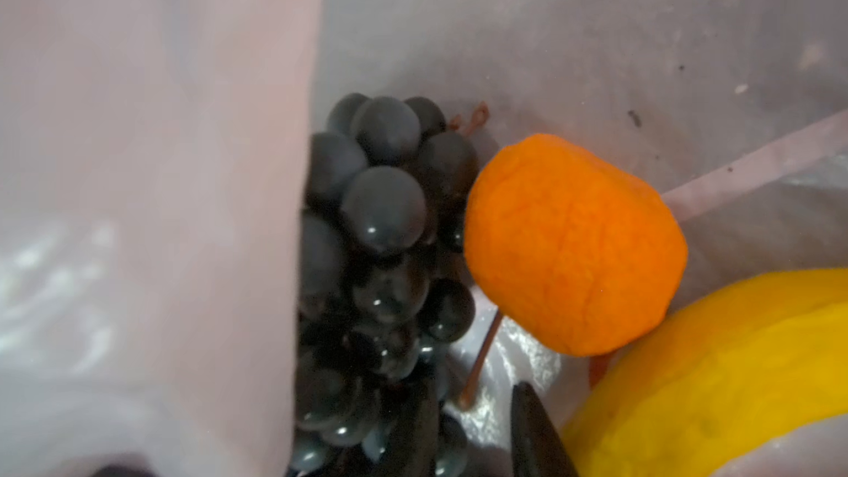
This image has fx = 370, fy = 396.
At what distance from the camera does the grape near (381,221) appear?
Around 0.079 m
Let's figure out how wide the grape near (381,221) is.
Around 0.017 m
